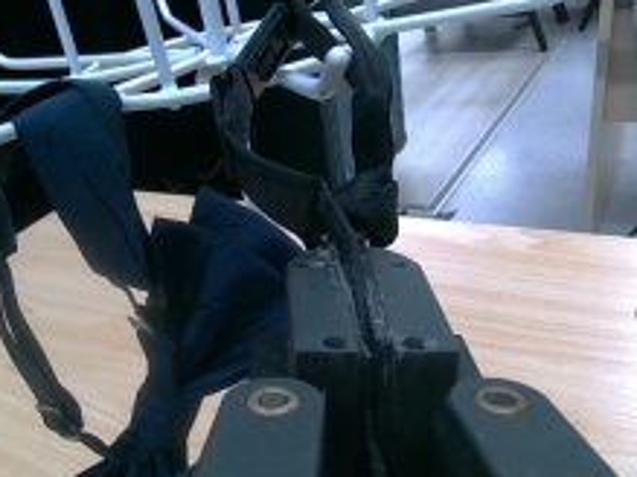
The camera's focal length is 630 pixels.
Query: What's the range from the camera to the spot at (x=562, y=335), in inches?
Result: 14.2 in
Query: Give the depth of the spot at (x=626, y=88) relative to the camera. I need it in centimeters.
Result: 135.2 cm
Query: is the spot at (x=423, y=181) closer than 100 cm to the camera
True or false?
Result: false
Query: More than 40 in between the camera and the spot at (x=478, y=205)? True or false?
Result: true
